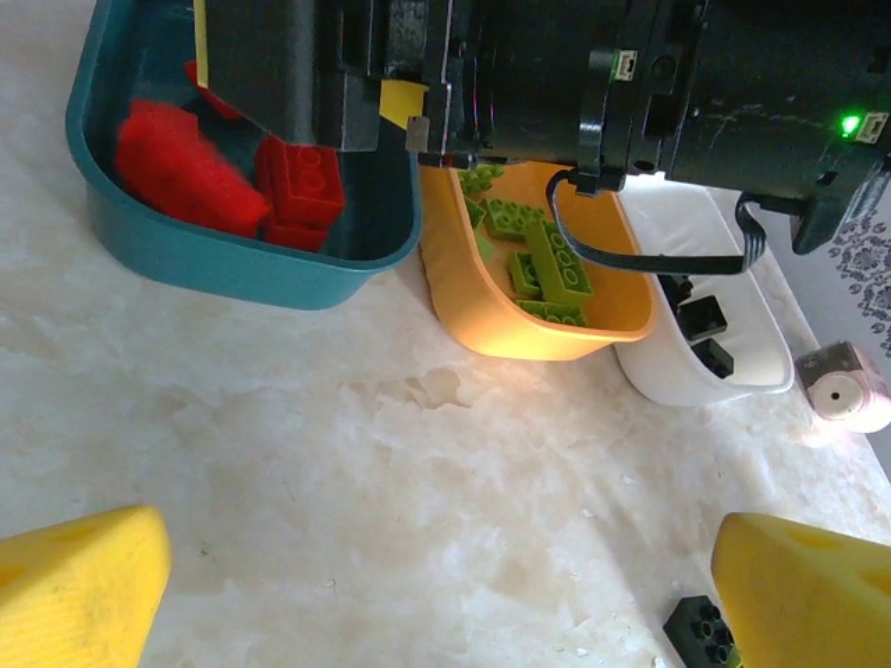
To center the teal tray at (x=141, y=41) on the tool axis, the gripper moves 179 mm left and 90 mm up.
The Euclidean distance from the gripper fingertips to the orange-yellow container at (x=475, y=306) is 235 mm.
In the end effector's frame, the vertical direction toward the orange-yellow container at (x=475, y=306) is down.
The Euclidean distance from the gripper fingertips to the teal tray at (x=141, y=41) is 359 mm.
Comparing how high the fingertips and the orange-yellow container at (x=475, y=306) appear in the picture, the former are lower.
